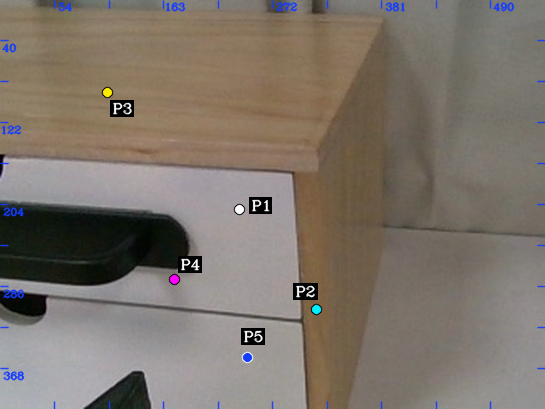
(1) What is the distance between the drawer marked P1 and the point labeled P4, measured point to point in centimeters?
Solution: 5.5 centimeters
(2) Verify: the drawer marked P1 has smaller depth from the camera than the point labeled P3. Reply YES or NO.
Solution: YES
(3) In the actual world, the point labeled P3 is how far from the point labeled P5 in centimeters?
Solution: 15.7 centimeters
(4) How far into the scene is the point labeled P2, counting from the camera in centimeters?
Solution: 31.5 centimeters
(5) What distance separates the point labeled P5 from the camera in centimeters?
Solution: 34.0 centimeters
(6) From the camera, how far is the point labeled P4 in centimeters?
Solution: 32.6 centimeters
